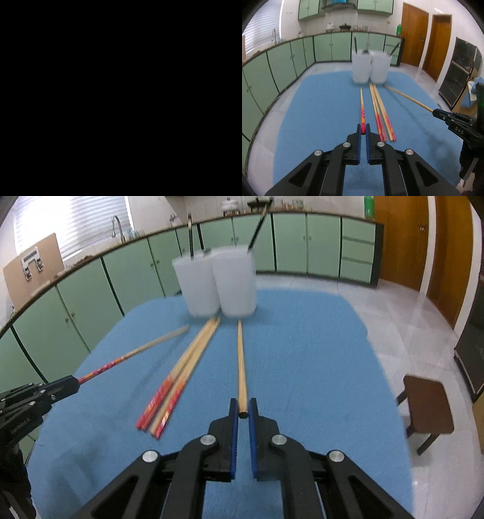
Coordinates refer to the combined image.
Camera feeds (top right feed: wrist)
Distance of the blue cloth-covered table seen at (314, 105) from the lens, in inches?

Its depth is about 10.2 inches.

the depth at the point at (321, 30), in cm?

The depth is 181.9 centimetres.

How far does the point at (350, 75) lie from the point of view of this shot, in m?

0.414 metres, roughly.

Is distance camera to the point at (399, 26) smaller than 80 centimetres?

no

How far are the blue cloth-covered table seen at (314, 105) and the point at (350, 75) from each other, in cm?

Close to 22.4 centimetres.

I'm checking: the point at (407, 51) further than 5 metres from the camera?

no

